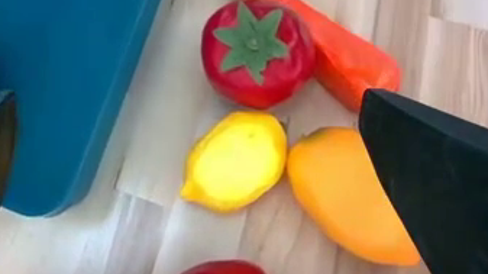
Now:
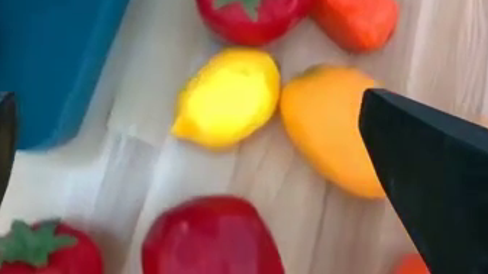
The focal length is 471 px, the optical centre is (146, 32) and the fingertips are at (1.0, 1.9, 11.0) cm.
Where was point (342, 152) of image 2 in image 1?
[351, 215]
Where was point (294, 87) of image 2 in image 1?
[301, 149]
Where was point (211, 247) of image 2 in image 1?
out of view
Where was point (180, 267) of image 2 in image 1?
out of view
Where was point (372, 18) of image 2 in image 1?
[376, 79]
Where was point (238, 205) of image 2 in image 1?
[247, 271]
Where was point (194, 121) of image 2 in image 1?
[203, 182]
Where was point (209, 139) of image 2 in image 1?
[218, 203]
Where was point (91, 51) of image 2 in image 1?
[105, 107]
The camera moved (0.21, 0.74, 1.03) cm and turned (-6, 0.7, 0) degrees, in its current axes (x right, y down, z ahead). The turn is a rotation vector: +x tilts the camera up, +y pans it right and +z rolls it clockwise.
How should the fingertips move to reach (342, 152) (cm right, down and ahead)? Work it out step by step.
Same point in image 1: (351, 215)
Lens distortion: small
Corrected for the turn = (351, 215) rotated by (6, -0.7, 0) degrees = (337, 159)
Parallax in y = 159 - 152 = 7 px, too small to triangulate
Depth by eye: about 23.3 cm
Right of the camera = (x - centre x) * depth / focal length = (342 - 146) * 23.3 / 471 = 9.7 cm
Down from the camera = (y - centre y) * depth / focal length = (152 - 32) * 23.3 / 471 = 5.9 cm
Offset = (right, down, depth) - fingertips = (9.7, 5.9, 23.3) - (1.0, 1.9, 11.0) = (8.7, 4.0, 12.3) cm
Between the fingers? no
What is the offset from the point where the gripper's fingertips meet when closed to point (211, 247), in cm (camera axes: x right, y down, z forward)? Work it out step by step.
Same point in image 1: out of view, so can't triangulate
Depth by eye: about 21.4 cm
Right of the camera = (x - centre x) * depth / focal length = (211 - 146) * 21.4 / 471 = 3.0 cm
Down from the camera = (y - centre y) * depth / focal length = (247 - 32) * 21.4 / 471 = 9.8 cm
Offset = (right, down, depth) - fingertips = (3.0, 9.8, 21.4) - (1.0, 1.9, 11.0) = (2.0, 7.9, 10.4) cm
Between the fingers? no
